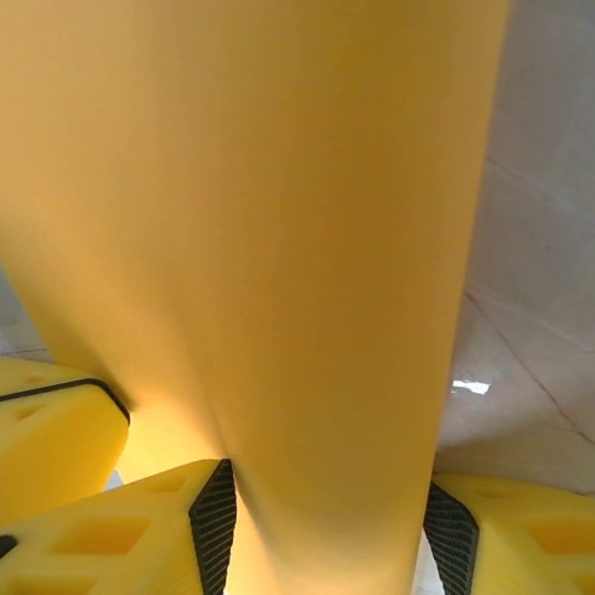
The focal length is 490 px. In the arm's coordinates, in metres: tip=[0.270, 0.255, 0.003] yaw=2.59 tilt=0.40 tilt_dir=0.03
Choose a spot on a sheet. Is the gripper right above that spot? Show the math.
Sheet: pixel (246, 248)
Spot straight below the gripper: (334, 482)
Offset right in the image ~ -0.011 m
Offset up in the image ~ 0.051 m
Image right, in the arm's axes = (cos(yaw), sin(yaw)) = (cos(2.59), sin(2.59)) = (-0.852, 0.524)
Image up, in the arm's axes = (-sin(yaw), cos(yaw)) = (-0.524, -0.852)
Move = offset right * image right + offset up * image up = -0.011 * (-0.852, 0.524) + 0.051 * (-0.524, -0.852) = (-0.017, -0.049) m
Target = tip + move = (0.270, 0.255) + (-0.017, -0.049) = (0.253, 0.206) m
Length of the move = sqrt((-0.017)**2 + (-0.049)**2) = 0.052 m
Lined up (within 0.02 m)? 0.052 >= 0.02, so no
